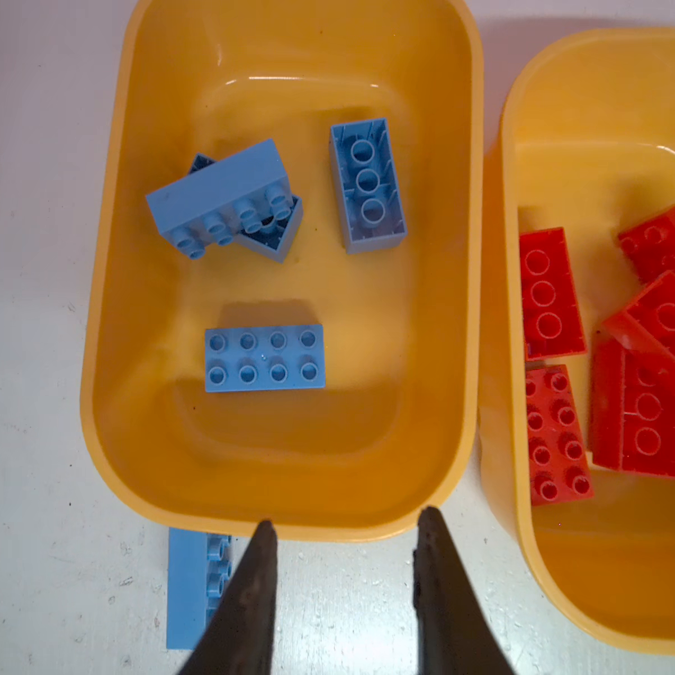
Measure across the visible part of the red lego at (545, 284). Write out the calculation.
True span ≈ 6.3 cm
Opposite edges: (538, 231), (556, 356)
Span in pixels = √((556 − 538)² + (356 − 231)²) = 126 px
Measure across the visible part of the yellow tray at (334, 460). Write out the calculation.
True span ≈ 16.3 cm
Opposite edges: (96, 260), (478, 273)
Span in pixels = √((478 − 96)² + (273 − 260)²) = 382 px
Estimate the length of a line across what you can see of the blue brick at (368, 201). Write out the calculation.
True span ≈ 6.9 cm
Opposite edges: (355, 122), (377, 249)
Span in pixels = √((377 − 355)² + (249 − 122)²) = 129 px
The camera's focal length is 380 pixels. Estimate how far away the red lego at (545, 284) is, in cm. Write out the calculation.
Distance from the camera = focal length × true span / span in pixels = 380 × 6.3 / 126 = 19.0 cm
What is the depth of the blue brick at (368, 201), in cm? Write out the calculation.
Distance from the camera = focal length × true span / span in pixels = 380 × 6.9 / 129 = 20.3 cm
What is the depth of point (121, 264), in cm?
17.3
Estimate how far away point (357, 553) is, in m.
0.21
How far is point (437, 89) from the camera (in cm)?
20.0
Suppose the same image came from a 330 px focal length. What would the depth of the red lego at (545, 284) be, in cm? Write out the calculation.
Distance from the camera = focal length × true span / span in pixels = 330 × 6.3 / 126 = 16.5 cm
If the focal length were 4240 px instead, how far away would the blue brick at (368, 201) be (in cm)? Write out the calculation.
Distance from the camera = focal length × true span / span in pixels = 4240 × 6.9 / 129 = 226.8 cm
